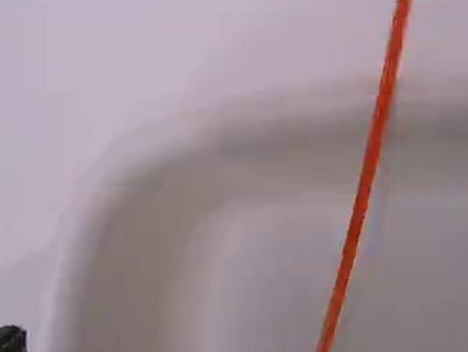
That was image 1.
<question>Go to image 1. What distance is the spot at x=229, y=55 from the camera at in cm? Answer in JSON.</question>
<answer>{"value_cm": 19.7}</answer>
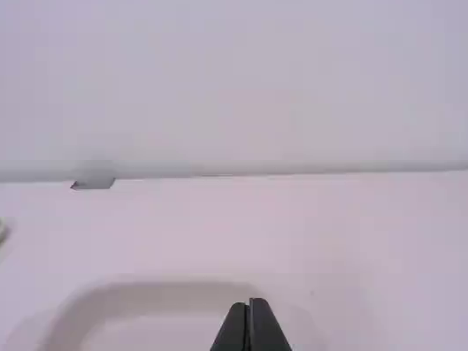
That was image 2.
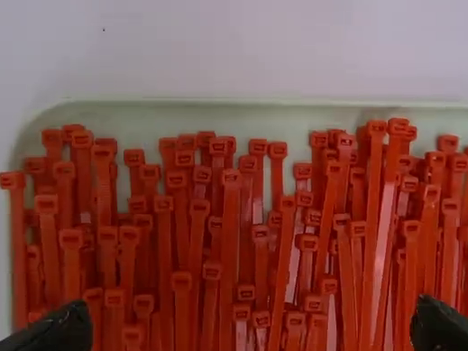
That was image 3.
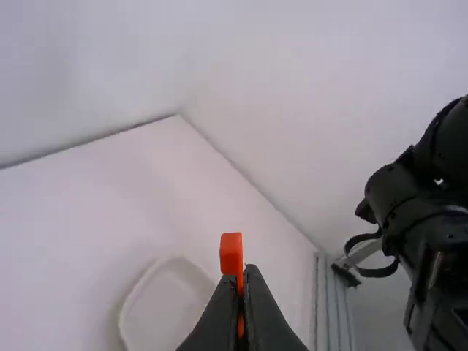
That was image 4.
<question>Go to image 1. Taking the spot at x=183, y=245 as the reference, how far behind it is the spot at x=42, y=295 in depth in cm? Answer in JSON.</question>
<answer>{"value_cm": 3.1}</answer>
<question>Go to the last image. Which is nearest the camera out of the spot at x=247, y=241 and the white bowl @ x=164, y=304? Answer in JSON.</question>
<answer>{"value": "white bowl @ x=164, y=304"}</answer>
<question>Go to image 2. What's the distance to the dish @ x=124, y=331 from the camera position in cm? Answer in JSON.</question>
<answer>{"value_cm": 31.6}</answer>
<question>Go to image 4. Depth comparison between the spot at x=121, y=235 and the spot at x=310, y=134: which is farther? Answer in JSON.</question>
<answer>{"value": "spot at x=310, y=134"}</answer>
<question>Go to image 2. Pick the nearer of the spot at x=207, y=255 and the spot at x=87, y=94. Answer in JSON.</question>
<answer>{"value": "spot at x=207, y=255"}</answer>
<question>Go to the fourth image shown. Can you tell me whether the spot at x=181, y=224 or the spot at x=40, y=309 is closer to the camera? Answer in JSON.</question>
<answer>{"value": "spot at x=40, y=309"}</answer>
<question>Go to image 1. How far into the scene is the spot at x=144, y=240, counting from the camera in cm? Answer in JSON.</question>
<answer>{"value_cm": 17.1}</answer>
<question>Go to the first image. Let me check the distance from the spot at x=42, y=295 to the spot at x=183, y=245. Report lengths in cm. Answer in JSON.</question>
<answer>{"value_cm": 6.5}</answer>
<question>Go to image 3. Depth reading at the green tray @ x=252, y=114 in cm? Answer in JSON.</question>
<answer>{"value_cm": 18.3}</answer>
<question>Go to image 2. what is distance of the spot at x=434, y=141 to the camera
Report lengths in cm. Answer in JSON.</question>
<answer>{"value_cm": 56.6}</answer>
